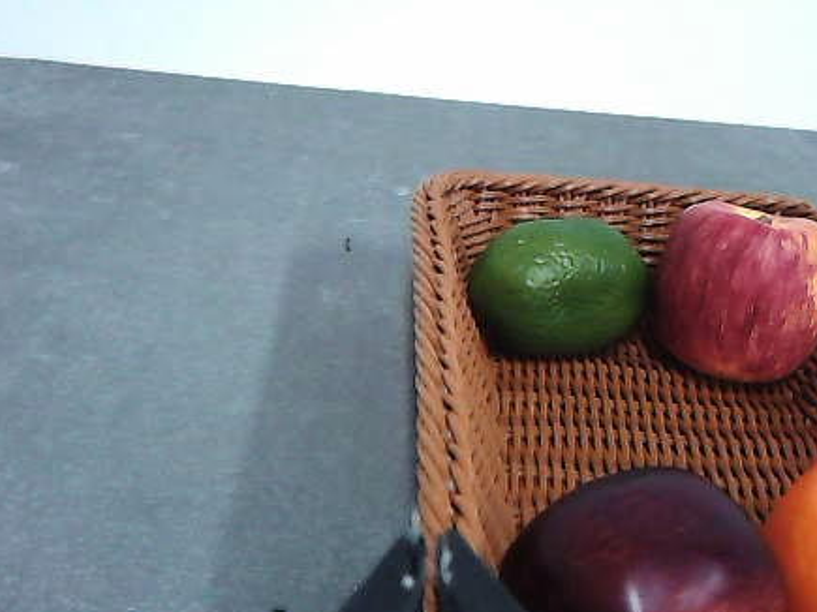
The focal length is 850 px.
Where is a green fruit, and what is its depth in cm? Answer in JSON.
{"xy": [556, 288], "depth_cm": 33.7}
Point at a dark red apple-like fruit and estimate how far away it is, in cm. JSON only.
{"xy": [645, 571], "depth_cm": 19.3}
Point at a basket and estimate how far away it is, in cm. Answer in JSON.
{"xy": [515, 430], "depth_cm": 32.4}
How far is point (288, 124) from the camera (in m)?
0.617
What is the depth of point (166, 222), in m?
0.467
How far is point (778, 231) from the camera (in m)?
0.331
